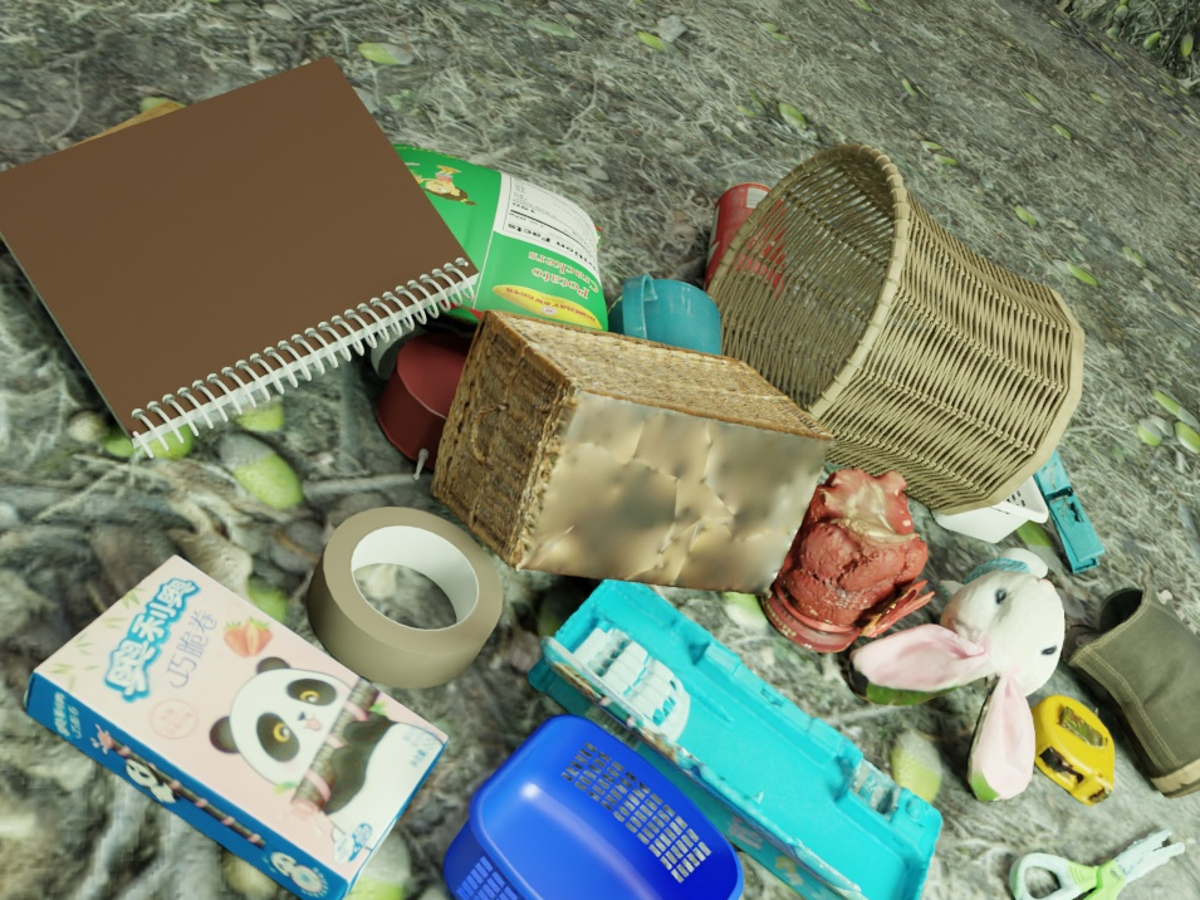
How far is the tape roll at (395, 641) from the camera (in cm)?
58.6
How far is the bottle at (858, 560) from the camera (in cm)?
70.6
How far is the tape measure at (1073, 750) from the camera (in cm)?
75.5
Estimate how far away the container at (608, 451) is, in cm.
65.0
